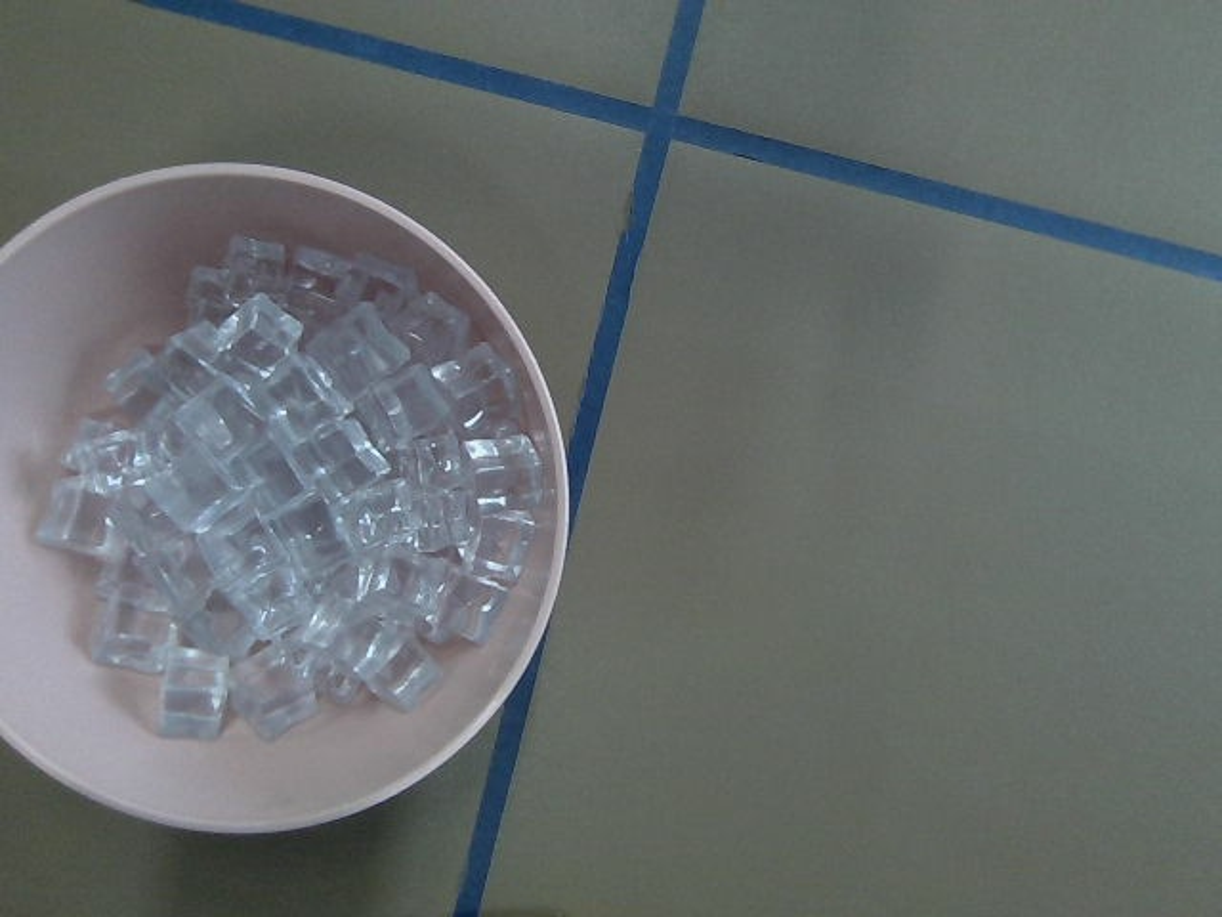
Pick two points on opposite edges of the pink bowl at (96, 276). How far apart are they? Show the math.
Real size: about 20.1 cm
Opposite edges: (283, 170), (283, 828)
Size in the image = 828 - 170 = 658 px
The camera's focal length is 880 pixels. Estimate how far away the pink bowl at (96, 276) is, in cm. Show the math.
Depth = focal length * real size / size in the image = 880 * 20.1 / 658 = 26.9 cm
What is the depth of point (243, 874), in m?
0.369
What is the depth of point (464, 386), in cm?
30.8
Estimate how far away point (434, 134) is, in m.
0.354
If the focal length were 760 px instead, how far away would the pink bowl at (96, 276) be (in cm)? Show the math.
Depth = focal length * real size / size in the image = 760 * 20.1 / 658 = 23.2 cm
